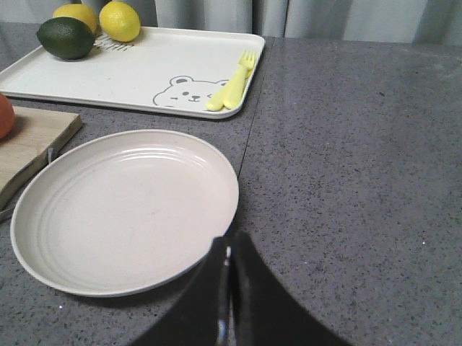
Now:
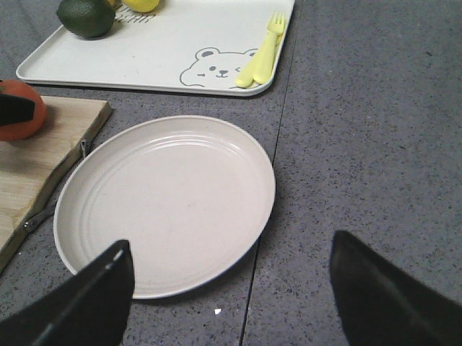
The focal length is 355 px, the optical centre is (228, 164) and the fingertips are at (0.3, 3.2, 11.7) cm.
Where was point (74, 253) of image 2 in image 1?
[31, 254]
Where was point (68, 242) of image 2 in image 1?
[26, 244]
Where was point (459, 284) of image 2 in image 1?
[406, 291]
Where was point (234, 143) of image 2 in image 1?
[202, 156]
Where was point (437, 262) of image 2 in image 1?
[386, 270]
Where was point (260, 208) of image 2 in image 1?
[223, 218]
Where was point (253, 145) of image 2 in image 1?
[219, 159]
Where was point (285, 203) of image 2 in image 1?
[247, 214]
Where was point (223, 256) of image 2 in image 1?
[182, 260]
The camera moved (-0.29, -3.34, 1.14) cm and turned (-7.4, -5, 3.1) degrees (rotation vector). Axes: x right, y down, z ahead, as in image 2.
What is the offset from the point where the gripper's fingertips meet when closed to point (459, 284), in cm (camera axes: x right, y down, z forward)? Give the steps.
In image 1: (406, 291)
Lens distortion: small
With the camera's turn undone = (406, 291) rotated by (7.4, 5, -3.1) degrees = (445, 236)
Shift in y = 236 − 284 = -48 px
Pixels from centre = 236 − 164 = 72 px
Depth = (focal length × move down − pixels from centre × move ahead) / shift = (355 × (-3.34) − 72 × 1.14) / (-48) = (-1185.7 − 82.08) / (-48) = -1267.78 / (-48) = 26.4 cm
Right of the camera ≈ 17.0 cm
Down from the camera ≈ 8.9 cm
Offset = (right, down, depth) − fingertips = (17.0, 8.9, 26.4) − (0.3, 3.2, 11.7) = (16.7, 5.7, 14.7) cm
Is that point where the fingertips would close? no
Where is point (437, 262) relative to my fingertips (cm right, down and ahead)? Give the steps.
In image 1: (386, 270)
Lens distortion: small
With the camera's turn undone = (386, 270) rotated by (7.4, 5, -3.1) degrees = (424, 216)
Shift in y = 216 − 262 = -46 px
Pixels from centre = 216 − 164 = 52 px
Depth = (focal length × move down − pixels from centre × move ahead) / shift = (355 × (-3.34) − 52 × 1.14) / (-46) = (-1185.7 − 59.28) / (-46) = -1244.98 / (-46) = 27.1 cm
Right of the camera ≈ 15.7 cm
Down from the camera ≈ 7.4 cm
Offset = (right, down, depth) − fingertips = (15.7, 7.4, 27.1) − (0.3, 3.2, 11.7) = (15.4, 4.2, 15.4) cm
Is that point where the fingertips would close? no
